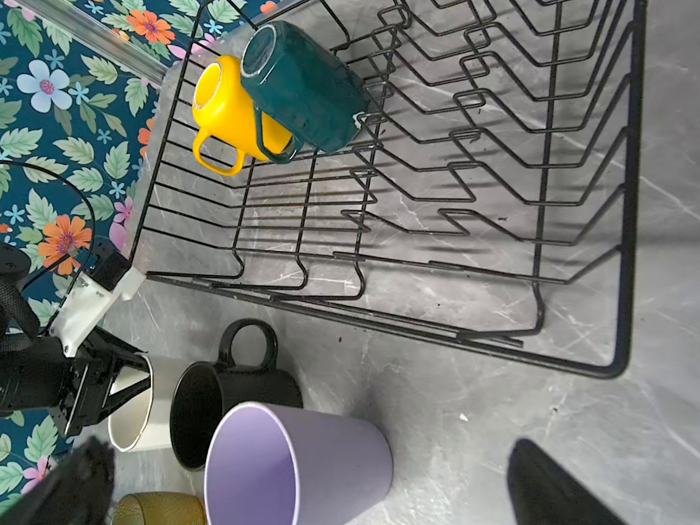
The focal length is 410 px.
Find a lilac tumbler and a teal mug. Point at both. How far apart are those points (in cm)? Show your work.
Lilac tumbler: at (298, 468), depth ≈ 23.3 cm
Teal mug: at (298, 83), depth ≈ 34.9 cm
Offset across the image ≈ 24.4 cm
Depth offset = 34.9 − 23.3 = 11.6 cm
Straight-line distance = √(offset across the image² + depth offset²) = √(24.4² + 11.6²) = 27.0 cm
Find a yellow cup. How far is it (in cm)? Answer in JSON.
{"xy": [149, 511], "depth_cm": 39.7}
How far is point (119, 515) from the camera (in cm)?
41.8
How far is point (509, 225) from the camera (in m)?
0.314
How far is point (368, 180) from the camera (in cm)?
38.8
